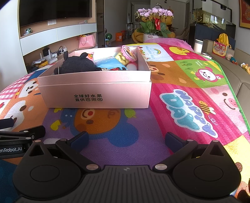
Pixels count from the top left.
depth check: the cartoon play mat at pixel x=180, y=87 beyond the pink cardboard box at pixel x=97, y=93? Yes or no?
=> yes
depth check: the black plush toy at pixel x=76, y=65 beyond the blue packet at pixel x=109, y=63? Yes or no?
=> no
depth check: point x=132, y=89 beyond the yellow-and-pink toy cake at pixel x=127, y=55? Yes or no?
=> no
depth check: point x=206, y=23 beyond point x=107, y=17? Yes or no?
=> no
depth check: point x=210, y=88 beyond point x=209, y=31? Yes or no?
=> no
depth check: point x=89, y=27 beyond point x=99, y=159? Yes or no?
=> yes
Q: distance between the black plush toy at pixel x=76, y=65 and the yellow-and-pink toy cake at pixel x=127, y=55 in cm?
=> about 13.2 centimeters
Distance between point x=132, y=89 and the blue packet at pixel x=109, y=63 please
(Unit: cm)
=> about 11.2 centimeters
